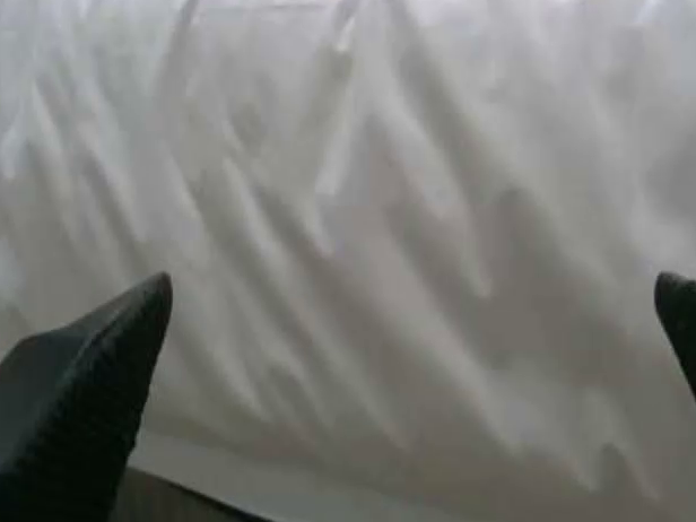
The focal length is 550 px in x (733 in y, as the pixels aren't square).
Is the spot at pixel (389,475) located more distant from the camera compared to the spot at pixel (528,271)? Yes.
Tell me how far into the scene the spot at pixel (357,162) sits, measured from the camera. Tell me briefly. It's about 335 mm away.
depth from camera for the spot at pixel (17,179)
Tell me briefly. About 457 mm from the camera.
